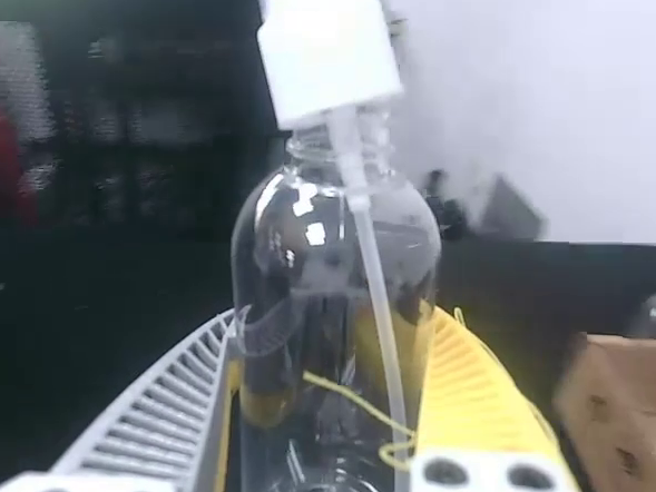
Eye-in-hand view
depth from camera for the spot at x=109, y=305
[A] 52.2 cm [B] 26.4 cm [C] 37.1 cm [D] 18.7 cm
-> [C] 37.1 cm
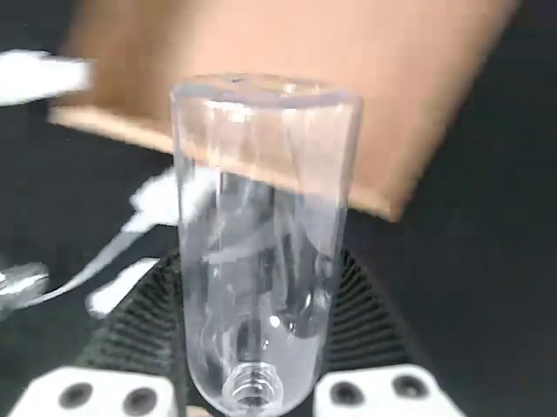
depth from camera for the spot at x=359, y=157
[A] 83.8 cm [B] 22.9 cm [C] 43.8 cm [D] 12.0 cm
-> [B] 22.9 cm
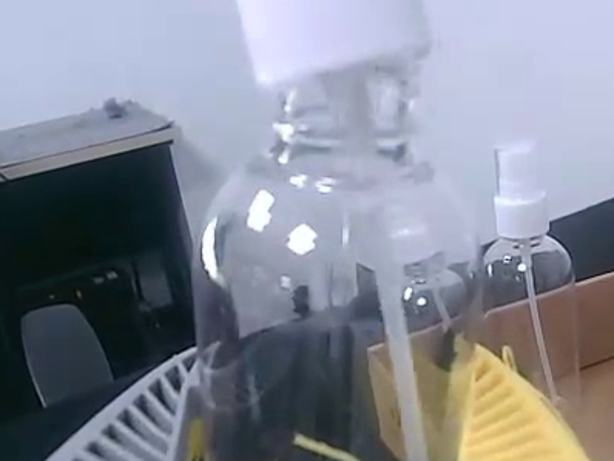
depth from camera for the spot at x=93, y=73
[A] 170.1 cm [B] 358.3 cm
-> [A] 170.1 cm
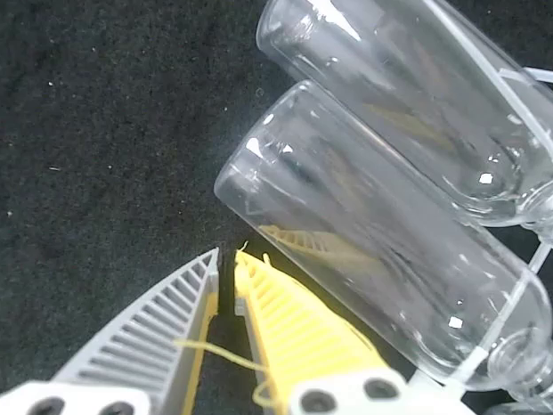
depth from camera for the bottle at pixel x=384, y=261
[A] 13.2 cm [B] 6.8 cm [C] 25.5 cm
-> [A] 13.2 cm
